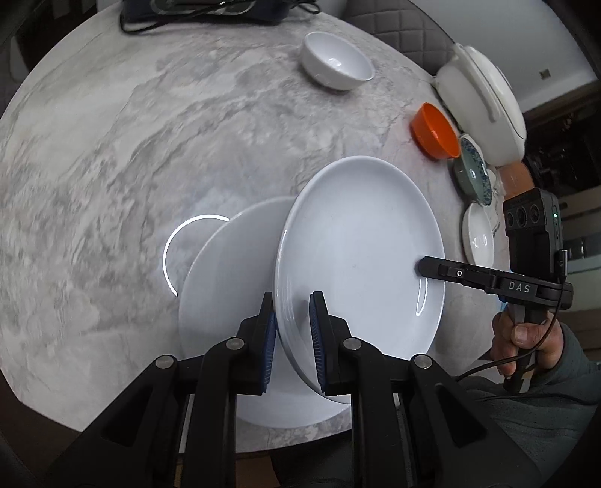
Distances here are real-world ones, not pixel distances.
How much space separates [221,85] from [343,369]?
291 mm

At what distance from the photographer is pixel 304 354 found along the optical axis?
4.97 inches

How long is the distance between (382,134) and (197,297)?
32.4 centimetres

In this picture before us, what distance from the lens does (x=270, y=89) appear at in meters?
0.243

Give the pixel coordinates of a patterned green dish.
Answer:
(471,175)

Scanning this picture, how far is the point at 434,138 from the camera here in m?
0.290

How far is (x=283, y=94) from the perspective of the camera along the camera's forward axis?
24.9 cm

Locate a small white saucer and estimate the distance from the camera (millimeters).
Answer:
[477, 240], 386 millimeters

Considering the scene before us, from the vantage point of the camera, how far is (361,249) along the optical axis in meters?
0.164

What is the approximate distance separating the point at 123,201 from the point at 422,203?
0.267m

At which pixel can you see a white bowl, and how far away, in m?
(336,62), 0.270 m

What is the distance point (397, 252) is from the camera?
0.590ft

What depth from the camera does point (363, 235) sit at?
16.5 centimetres

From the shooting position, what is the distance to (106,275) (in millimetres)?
151

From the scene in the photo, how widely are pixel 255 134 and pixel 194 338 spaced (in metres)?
0.202

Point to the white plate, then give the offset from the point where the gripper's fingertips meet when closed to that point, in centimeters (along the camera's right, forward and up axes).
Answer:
(357,255), offset (4.6, 3.1, 2.4)

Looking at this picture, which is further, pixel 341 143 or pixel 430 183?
pixel 430 183

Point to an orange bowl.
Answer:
(436,131)

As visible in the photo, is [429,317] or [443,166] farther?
[443,166]

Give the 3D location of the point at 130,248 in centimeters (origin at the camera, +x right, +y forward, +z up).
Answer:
(-14.1, 16.4, -0.7)

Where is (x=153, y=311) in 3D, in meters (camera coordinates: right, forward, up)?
(-0.119, 0.164, -0.060)
